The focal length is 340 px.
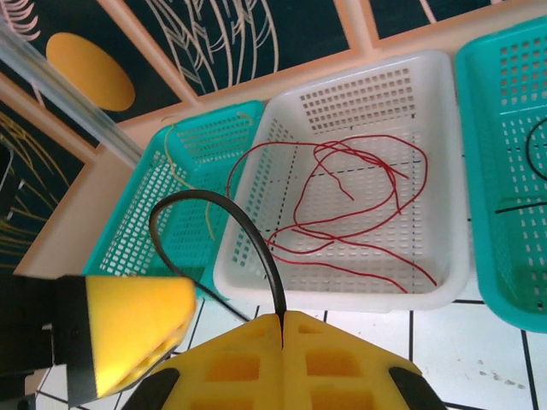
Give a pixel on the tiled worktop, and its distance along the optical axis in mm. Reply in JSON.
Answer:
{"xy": [479, 342], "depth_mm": 327}

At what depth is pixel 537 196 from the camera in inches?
14.71

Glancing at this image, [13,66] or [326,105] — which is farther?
[13,66]

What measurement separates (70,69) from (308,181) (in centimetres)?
53.9

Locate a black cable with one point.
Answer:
(266,257)

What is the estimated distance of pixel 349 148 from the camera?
536 millimetres

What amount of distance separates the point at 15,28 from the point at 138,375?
741 mm

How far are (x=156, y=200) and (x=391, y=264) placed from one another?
444mm

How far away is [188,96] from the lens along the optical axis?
2.198 ft

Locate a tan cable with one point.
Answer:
[172, 170]

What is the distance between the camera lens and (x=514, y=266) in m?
0.345

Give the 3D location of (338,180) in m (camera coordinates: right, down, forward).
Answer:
(0.098, -0.042, 0.513)

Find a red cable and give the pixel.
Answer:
[342,206]

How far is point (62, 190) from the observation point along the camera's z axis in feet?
2.337

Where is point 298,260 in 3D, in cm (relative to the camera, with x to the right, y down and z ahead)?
(3.5, 7.2, 47.1)

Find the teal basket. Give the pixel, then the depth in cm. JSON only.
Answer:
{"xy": [129, 240], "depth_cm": 58.5}

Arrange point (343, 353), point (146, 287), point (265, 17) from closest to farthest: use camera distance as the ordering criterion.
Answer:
point (343, 353)
point (146, 287)
point (265, 17)

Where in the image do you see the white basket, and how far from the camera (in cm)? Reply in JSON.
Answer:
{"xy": [342, 299], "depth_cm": 30.4}

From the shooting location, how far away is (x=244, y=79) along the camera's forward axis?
1.984ft

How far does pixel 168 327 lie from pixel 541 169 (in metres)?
0.440

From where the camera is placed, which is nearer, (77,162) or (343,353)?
(343,353)

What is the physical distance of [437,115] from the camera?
1.378ft

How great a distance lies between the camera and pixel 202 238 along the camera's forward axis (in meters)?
0.591
